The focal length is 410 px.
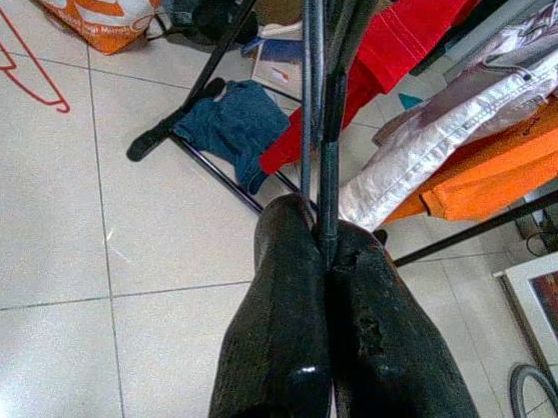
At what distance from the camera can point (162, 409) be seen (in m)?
0.743

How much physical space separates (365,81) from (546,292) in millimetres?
1229

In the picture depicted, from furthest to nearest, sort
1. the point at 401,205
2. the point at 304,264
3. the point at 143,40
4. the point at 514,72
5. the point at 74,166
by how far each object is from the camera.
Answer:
the point at 143,40
the point at 74,166
the point at 401,205
the point at 514,72
the point at 304,264

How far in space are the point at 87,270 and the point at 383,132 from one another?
680 mm

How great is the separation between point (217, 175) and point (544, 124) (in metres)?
0.706

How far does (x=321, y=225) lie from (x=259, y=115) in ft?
3.602

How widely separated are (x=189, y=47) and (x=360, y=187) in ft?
2.592

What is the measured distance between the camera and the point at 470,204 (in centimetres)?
60.6

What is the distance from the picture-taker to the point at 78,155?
0.866 m

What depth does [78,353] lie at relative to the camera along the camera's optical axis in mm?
713

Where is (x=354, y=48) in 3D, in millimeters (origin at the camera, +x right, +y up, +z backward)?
(12, 26, -65)

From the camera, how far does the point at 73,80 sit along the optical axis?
0.931 meters

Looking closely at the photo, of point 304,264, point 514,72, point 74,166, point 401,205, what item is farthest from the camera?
point 74,166

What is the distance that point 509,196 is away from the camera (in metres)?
0.593

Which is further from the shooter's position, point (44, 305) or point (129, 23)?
point (129, 23)

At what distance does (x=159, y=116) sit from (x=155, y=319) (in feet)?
1.638

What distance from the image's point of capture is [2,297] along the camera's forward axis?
0.694m

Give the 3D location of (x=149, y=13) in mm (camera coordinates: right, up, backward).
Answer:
(-295, 446, -918)

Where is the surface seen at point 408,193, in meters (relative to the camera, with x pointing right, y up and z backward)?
(0.195, 0.024, -0.607)

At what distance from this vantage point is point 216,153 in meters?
1.054

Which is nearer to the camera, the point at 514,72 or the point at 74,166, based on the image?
the point at 514,72

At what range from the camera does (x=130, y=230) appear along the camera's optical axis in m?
0.858

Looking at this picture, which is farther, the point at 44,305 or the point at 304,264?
the point at 44,305
